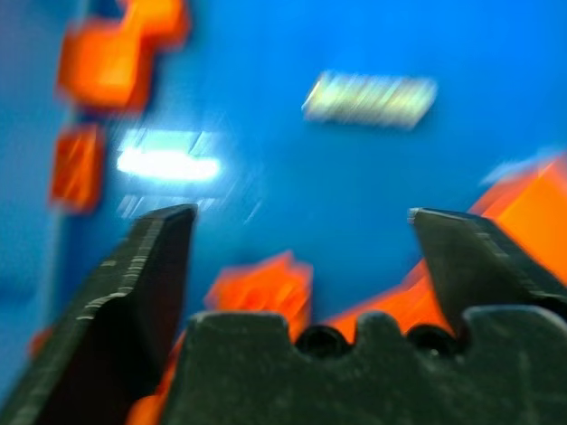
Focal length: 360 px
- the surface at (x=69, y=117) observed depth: 5.4 inches
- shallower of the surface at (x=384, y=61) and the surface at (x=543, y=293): the surface at (x=543, y=293)
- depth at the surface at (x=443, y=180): 5.7 inches
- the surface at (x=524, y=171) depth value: 5.8 inches
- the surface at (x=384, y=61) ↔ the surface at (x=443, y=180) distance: 2.2 inches
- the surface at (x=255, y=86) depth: 5.9 inches
